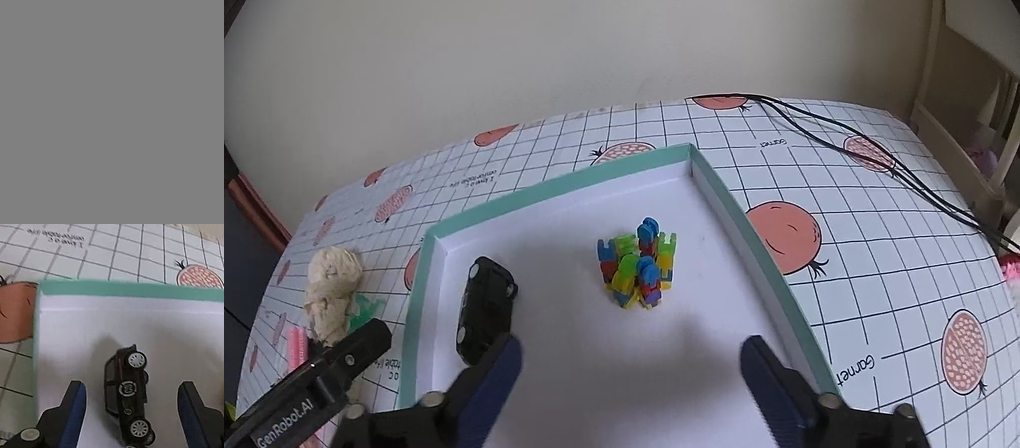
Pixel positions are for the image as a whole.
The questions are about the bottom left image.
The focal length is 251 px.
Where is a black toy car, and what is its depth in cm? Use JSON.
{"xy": [129, 402], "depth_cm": 14.2}
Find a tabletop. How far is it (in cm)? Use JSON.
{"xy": [90, 248], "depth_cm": 26.1}
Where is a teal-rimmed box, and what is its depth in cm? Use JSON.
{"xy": [151, 290], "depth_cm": 21.3}
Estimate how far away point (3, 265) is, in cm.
21.6
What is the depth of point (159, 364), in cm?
19.8
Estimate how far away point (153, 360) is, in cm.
19.8
